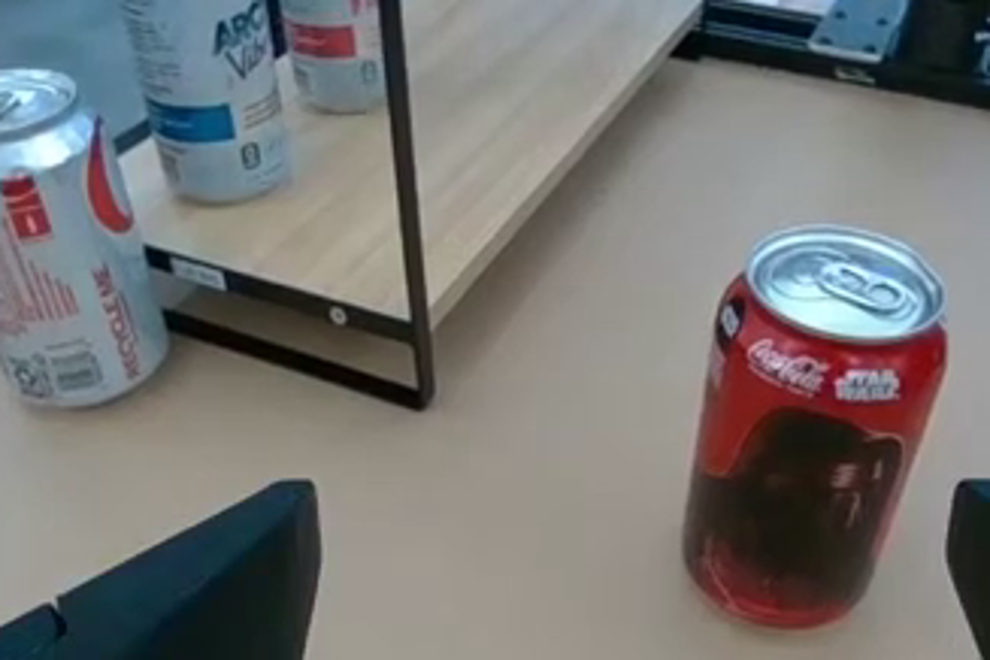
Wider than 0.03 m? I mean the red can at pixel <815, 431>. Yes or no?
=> yes
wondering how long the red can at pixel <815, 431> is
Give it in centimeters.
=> 13.3
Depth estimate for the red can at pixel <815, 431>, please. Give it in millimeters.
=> 273
